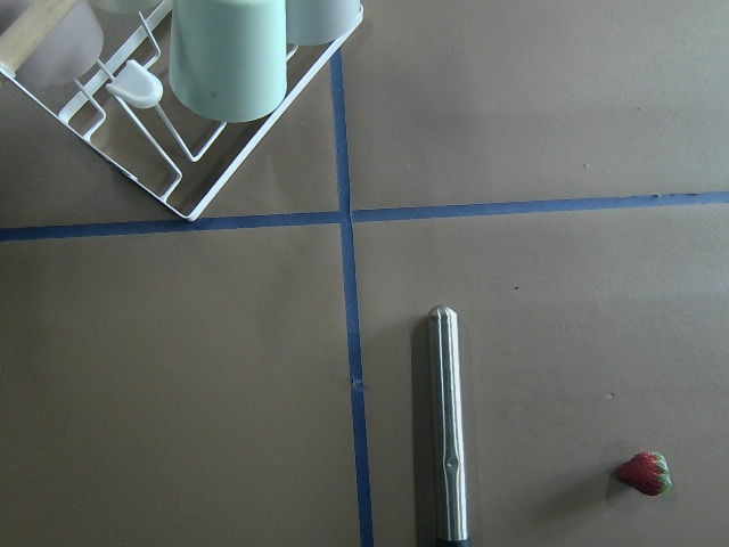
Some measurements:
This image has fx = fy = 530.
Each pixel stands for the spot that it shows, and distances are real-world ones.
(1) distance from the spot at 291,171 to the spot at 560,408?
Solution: Approximately 28.9 cm
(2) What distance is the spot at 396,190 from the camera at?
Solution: Approximately 43.4 cm
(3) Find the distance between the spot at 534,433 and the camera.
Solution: Approximately 42.0 cm
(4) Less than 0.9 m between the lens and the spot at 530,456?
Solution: Yep
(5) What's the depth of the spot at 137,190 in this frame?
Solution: Approximately 41.8 cm
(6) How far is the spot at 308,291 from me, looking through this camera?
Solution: Approximately 42.0 cm
